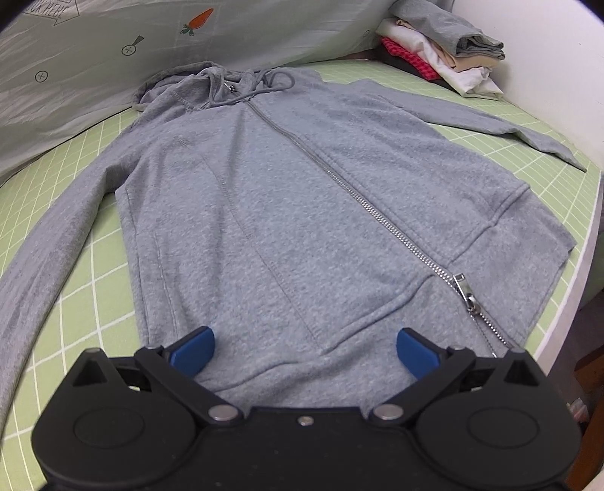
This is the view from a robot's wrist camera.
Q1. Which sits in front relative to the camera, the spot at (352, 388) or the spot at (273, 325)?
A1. the spot at (352, 388)

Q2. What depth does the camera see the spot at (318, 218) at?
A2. 204 mm

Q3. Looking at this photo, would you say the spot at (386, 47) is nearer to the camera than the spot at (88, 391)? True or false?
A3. false

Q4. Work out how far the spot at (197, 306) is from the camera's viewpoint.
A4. 156 mm

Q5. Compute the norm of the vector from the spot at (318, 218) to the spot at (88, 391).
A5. 179 mm

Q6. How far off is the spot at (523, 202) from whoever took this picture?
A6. 205 mm

